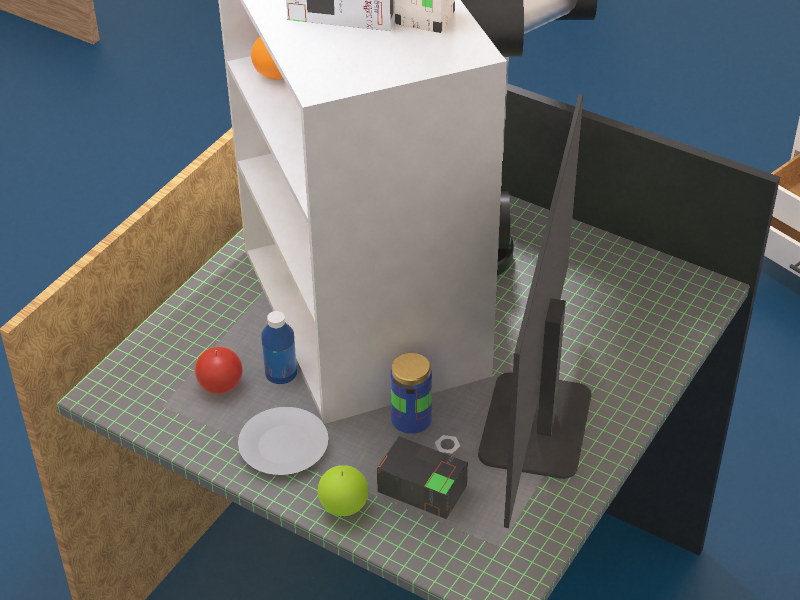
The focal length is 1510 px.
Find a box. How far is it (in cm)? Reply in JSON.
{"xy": [422, 477], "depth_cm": 245.6}
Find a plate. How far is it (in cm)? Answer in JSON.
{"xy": [283, 440], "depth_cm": 259.4}
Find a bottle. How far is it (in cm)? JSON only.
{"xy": [279, 349], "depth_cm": 263.6}
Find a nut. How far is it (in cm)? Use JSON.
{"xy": [448, 443], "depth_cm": 257.9}
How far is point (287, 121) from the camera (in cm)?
250.6
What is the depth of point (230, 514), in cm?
354.5
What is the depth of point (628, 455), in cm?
256.7
